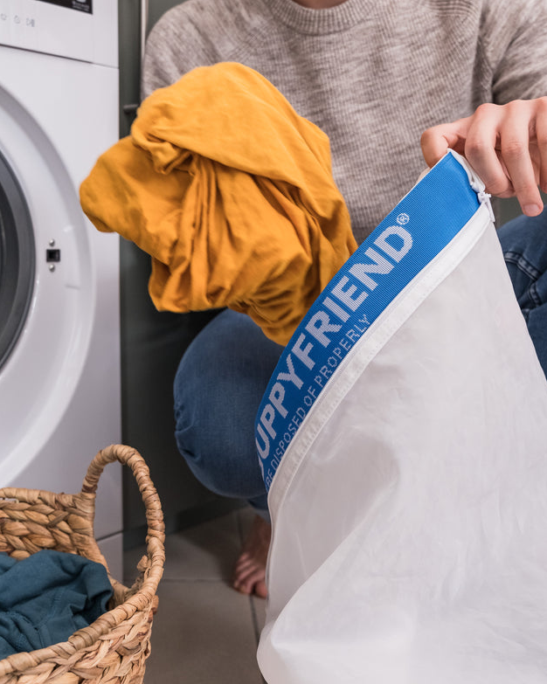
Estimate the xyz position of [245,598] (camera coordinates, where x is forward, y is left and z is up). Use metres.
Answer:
(1.05, 0.04, -0.37)

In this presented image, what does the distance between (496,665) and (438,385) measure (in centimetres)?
20

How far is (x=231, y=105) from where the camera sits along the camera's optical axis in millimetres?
655

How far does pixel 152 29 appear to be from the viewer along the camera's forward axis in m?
0.98

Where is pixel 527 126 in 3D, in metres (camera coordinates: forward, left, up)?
(0.57, -0.20, 0.17)

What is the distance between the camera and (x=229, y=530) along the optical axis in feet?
4.23

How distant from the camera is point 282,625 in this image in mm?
524

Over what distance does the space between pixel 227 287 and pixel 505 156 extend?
25 cm

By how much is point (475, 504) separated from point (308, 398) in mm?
143

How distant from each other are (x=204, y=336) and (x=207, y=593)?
39 cm

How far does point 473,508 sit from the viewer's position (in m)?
0.52

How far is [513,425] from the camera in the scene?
542mm

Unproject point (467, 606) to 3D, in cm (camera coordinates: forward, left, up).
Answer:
(52, -14, -19)

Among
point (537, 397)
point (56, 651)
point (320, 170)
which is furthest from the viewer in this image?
point (320, 170)

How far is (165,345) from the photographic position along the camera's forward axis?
1.08 meters

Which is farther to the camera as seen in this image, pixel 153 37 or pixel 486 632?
pixel 153 37

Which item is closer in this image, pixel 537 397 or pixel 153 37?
pixel 537 397

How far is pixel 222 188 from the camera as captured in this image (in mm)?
639

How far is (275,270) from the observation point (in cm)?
64

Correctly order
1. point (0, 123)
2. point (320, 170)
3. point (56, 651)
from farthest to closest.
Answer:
point (0, 123), point (320, 170), point (56, 651)

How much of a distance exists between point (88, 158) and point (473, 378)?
1.91 feet

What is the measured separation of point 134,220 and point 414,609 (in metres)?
0.40

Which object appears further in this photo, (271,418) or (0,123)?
(0,123)
